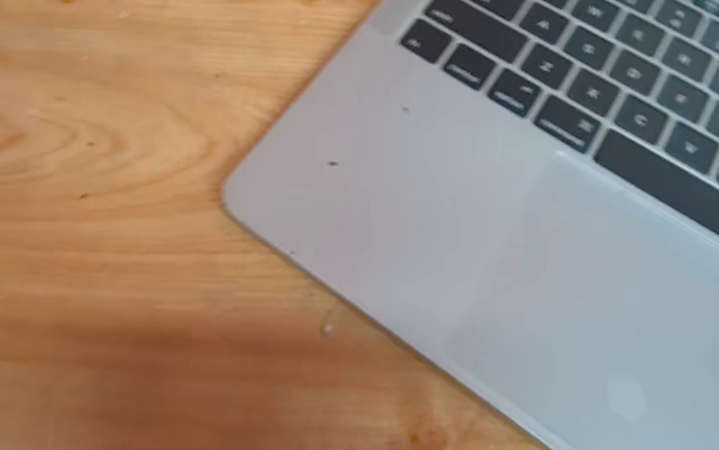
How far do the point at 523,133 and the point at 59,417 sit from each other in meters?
0.177

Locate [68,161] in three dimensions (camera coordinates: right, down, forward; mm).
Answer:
(-104, -21, 194)

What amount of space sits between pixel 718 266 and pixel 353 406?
127 millimetres

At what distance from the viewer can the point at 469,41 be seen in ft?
0.778

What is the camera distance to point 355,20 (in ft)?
0.799

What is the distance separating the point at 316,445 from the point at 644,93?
172mm

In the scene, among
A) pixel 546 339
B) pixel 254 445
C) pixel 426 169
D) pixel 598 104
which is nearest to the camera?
pixel 254 445

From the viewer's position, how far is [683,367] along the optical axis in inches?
7.42

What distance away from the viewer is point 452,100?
22.2 centimetres

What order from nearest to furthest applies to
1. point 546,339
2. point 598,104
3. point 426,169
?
point 546,339
point 426,169
point 598,104

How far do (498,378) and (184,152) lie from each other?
4.94 inches

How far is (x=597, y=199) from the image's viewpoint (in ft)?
0.691

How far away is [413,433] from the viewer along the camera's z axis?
0.571 ft

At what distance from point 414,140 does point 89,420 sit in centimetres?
13.7

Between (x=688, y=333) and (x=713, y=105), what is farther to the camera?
(x=713, y=105)

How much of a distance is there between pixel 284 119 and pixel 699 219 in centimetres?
14.4

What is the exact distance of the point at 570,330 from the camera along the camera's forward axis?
0.616 ft

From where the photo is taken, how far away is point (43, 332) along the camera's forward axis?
16.7cm

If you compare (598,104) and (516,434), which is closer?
(516,434)

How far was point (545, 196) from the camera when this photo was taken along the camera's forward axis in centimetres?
20.8

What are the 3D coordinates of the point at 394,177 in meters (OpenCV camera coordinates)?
(0.010, -0.015, 0.203)

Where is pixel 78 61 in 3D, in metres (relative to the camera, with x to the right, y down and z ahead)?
(-0.110, -0.060, 0.213)

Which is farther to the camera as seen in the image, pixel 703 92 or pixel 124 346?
pixel 703 92
